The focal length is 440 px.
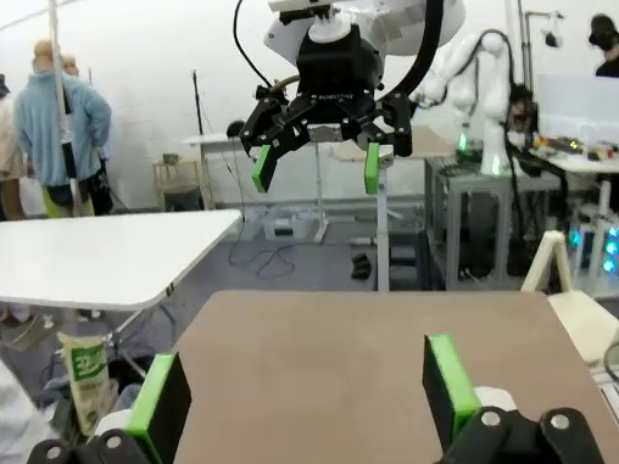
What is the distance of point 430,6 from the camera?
0.40 metres

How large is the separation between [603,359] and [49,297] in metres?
1.15

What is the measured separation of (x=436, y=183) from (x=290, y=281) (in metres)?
1.14

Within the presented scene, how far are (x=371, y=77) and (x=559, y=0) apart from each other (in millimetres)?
4080

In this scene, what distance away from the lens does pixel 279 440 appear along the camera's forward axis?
0.45 m

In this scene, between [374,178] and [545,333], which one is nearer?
[374,178]

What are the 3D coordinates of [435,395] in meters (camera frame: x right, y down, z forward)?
(0.038, 0.050, 0.125)

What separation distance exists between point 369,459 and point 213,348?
0.996 ft

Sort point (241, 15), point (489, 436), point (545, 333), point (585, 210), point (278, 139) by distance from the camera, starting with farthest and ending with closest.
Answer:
1. point (241, 15)
2. point (585, 210)
3. point (545, 333)
4. point (278, 139)
5. point (489, 436)

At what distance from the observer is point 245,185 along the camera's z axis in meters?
4.10

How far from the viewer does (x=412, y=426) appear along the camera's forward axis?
0.46 m

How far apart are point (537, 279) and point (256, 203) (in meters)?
3.31

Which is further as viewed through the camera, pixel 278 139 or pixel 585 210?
pixel 585 210

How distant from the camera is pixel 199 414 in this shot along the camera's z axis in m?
0.50

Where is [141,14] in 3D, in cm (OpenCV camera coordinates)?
(-168.7, -221.5, 388.9)

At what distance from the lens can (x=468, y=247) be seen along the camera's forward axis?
248.2 centimetres

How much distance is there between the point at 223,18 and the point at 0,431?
13.475 feet

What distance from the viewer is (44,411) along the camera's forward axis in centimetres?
138.1

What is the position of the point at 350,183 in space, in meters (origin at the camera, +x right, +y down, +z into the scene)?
(0.371, -0.441, 3.983)

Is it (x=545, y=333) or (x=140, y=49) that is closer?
(x=545, y=333)

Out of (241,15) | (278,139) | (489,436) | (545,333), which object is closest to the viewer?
(489,436)

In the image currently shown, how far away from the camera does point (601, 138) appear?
2.07 metres

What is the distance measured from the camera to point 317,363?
586 mm
